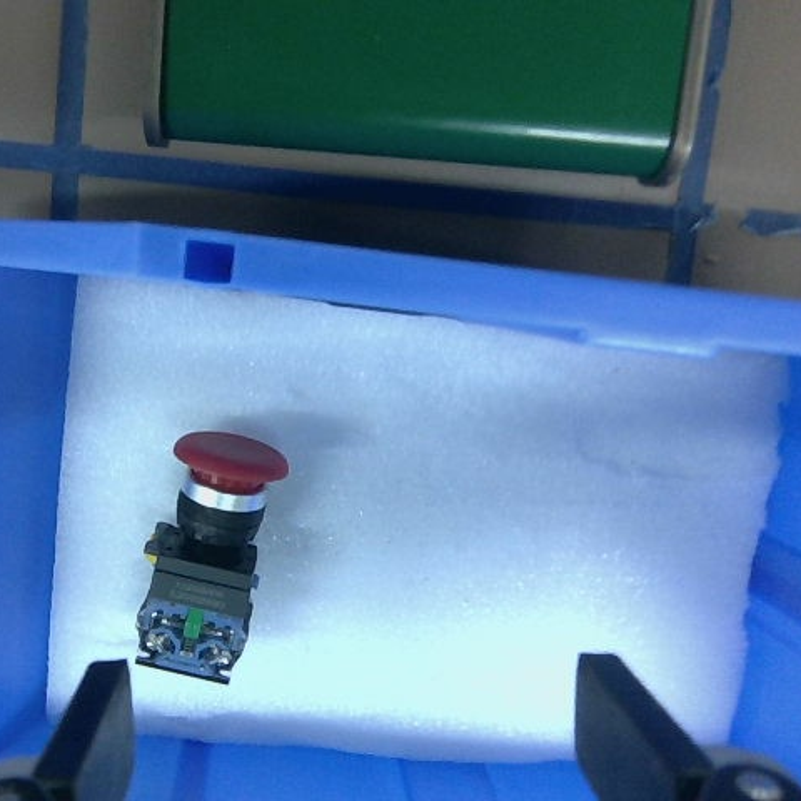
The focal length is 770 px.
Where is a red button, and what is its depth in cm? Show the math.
Pixel: (229, 463)
Endpoints: (186, 463), (287, 463)
Span in the image = 287 − 186 = 101 px
Physical span ≈ 3.5 cm
Depth = focal length × physical span / span in the image = 770 × 3.5 / 101 = 26.7 cm
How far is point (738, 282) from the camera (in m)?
0.301
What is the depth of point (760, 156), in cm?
29.5
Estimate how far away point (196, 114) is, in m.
0.224
